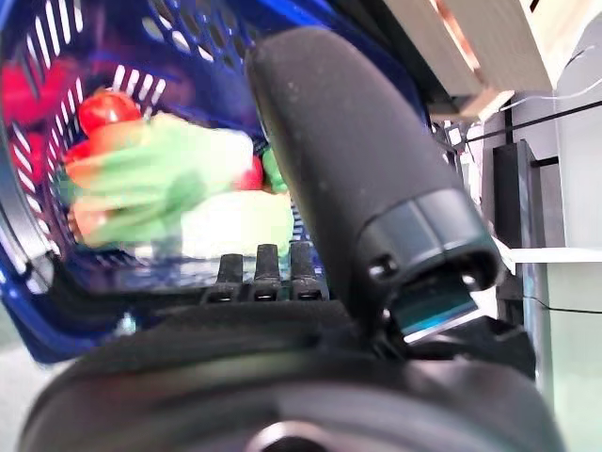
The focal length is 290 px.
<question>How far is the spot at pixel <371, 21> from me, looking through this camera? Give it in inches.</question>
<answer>Estimated at 12.7 in.</answer>
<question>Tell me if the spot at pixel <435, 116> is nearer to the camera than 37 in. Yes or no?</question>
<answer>Yes</answer>
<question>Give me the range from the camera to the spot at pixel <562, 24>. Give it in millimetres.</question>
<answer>Depth: 290 mm.</answer>
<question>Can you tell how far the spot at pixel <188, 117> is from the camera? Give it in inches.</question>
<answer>15.6 in from the camera.</answer>
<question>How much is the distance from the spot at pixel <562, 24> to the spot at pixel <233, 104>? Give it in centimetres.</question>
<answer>approx 37.8 cm</answer>
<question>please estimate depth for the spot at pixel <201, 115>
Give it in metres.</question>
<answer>Looks like 0.399 m.</answer>
